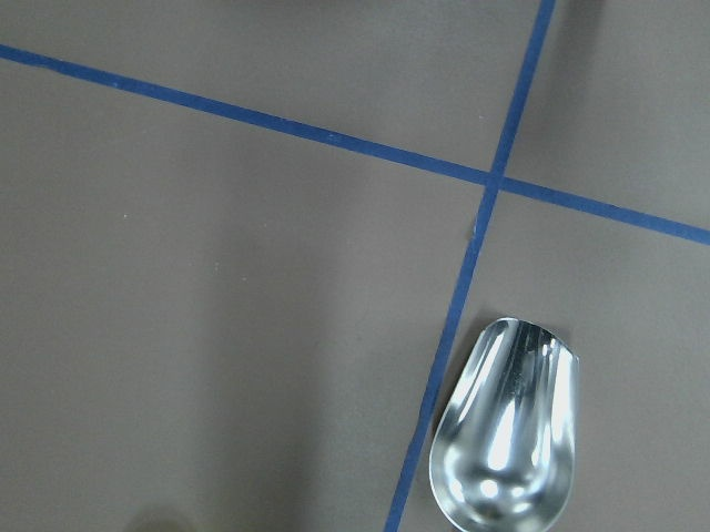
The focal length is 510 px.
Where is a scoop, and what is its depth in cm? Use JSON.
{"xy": [501, 457], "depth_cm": 36.0}
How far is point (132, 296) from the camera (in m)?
0.387
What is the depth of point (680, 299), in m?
0.369
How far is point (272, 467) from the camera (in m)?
0.392
